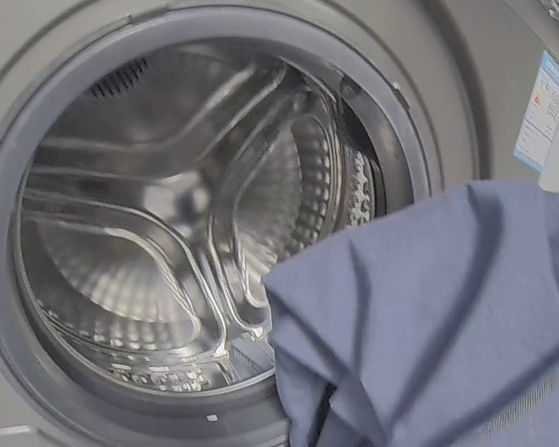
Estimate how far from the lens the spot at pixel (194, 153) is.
49.0 cm.

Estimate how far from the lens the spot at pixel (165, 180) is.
48.5 cm.

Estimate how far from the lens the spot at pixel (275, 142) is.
54.4 cm.

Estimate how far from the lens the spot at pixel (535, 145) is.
31.7 cm.

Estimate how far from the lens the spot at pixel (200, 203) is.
50.8 cm.

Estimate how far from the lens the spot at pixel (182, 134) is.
48.2 cm.

